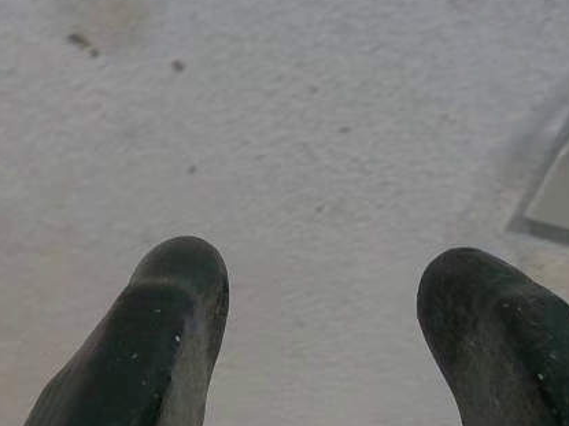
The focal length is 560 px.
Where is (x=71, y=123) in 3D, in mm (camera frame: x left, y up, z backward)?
(66, 28, -173)

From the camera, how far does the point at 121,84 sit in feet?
0.549

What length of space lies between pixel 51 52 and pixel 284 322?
125mm

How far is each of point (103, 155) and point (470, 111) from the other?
11.8cm

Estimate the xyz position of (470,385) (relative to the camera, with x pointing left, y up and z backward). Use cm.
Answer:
(-2.8, -2.6, -8.3)

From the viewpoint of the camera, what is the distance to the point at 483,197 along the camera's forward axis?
0.627 ft

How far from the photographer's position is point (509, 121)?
177 mm

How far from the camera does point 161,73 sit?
0.545ft

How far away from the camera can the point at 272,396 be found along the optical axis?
0.238 m

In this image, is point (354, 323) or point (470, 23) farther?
point (354, 323)

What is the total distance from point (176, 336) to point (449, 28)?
131mm

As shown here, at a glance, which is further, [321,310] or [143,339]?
[321,310]

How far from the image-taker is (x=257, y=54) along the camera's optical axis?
0.164 metres

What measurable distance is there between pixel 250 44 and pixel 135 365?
12.0cm

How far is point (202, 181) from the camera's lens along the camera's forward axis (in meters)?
0.185

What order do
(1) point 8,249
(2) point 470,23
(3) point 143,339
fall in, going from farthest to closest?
(1) point 8,249 > (2) point 470,23 > (3) point 143,339

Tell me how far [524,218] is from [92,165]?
14.9 cm

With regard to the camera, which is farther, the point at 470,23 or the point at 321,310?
the point at 321,310

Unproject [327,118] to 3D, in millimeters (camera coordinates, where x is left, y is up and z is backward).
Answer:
(-13, 29, -175)

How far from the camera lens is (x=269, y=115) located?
174mm

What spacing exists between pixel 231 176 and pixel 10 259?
3.39 inches

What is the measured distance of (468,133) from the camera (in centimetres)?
17.9

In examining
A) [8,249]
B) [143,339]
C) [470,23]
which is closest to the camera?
[143,339]
